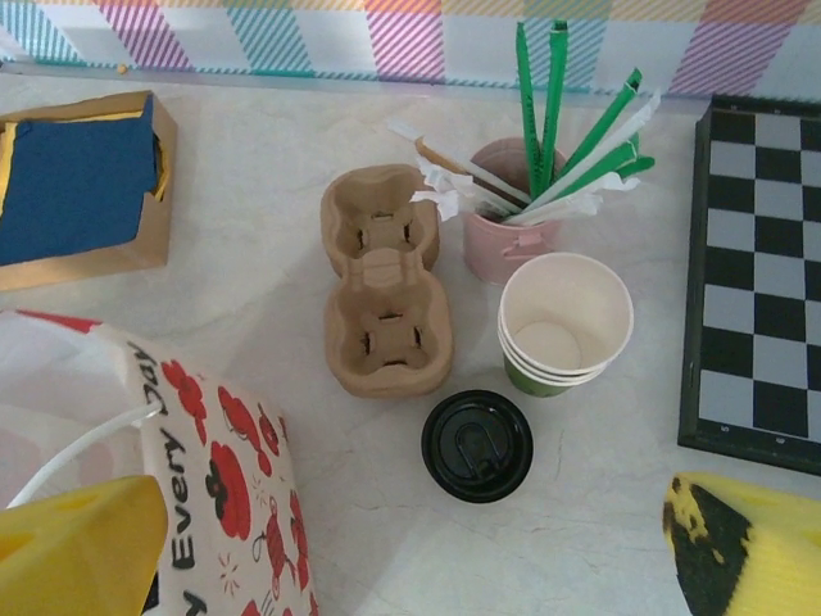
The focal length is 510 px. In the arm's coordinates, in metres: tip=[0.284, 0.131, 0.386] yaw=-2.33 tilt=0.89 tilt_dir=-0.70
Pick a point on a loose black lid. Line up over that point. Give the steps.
Loose black lid: pixel (477, 445)
Where the gripper would land: (444, 532)
Error right in the picture ≈ 0.031 m
Error up in the picture ≈ 0.068 m
Picture right, in the arm's axes = (cos(yaw), sin(yaw)) = (cos(-2.33), sin(-2.33)) = (-0.688, -0.725)
Picture up, in the arm's axes = (-sin(yaw), cos(yaw)) = (0.725, -0.688)
Move = error right × picture right + error up × picture up = 0.031 × (-0.688, -0.725) + 0.068 × (0.725, -0.688) = (0.028, -0.069) m
New position = tip + move = (0.284, 0.131) + (0.028, -0.069) = (0.312, 0.062) m
Distance to move = √(0.028² + (-0.069)²) = 0.074 m
Lined up before moving (within 0.02 m)? 0.074 ≥ 0.02, so no
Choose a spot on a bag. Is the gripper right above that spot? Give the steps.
Bag: pixel (218, 487)
Where the gripper would land: (444, 532)
Error right in the picture ≈ -0.117 m
Error up in the picture ≈ 0.020 m
Picture right, in the arm's axes = (cos(yaw), sin(yaw)) = (cos(-2.33), sin(-2.33)) = (-0.688, -0.725)
Picture up, in the arm's axes = (-sin(yaw), cos(yaw)) = (0.725, -0.688)
Move = error right × picture right + error up × picture up = -0.117 × (-0.688, -0.725) + 0.020 × (0.725, -0.688) = (0.095, 0.071) m
New position = tip + move = (0.284, 0.131) + (0.095, 0.071) = (0.379, 0.202) m
Distance to move = √(0.095² + 0.071²) = 0.119 m
Lined up (within 0.02 m)? 0.119 ≥ 0.02, so no
